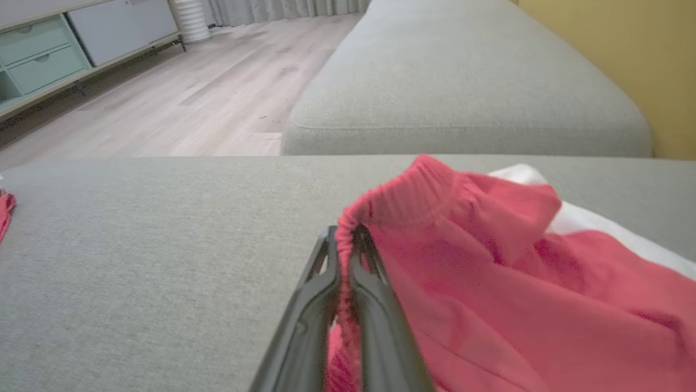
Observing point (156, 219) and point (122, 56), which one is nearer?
point (156, 219)

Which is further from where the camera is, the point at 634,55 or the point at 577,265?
the point at 634,55

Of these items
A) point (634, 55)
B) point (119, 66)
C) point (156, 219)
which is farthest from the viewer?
point (119, 66)

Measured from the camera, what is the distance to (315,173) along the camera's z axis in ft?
0.956

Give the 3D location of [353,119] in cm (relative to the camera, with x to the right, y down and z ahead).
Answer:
(0.8, -11.9, 48.4)

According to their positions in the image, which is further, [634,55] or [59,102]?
[59,102]

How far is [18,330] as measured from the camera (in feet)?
0.602

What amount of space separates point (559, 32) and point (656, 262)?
0.856m

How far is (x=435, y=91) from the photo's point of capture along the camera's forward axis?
0.488m

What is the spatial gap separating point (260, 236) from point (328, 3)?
140.23 inches

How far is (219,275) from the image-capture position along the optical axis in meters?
0.204

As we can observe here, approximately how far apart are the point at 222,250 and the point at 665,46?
2.143 ft

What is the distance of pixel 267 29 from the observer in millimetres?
2995

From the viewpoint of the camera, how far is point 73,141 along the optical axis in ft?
4.675

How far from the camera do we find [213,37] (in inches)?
120.11

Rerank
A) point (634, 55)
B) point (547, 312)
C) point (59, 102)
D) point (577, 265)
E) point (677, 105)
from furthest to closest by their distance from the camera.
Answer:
point (59, 102), point (634, 55), point (677, 105), point (577, 265), point (547, 312)

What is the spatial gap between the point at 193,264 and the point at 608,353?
0.805ft

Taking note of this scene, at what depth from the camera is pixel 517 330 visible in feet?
0.479

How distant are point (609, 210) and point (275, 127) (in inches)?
47.29

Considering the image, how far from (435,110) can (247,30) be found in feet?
10.719

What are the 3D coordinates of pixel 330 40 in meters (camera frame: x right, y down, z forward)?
(-0.135, -1.181, 2.369)

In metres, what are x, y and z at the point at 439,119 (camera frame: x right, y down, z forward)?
(0.133, -0.112, 0.456)

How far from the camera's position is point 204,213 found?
261 millimetres
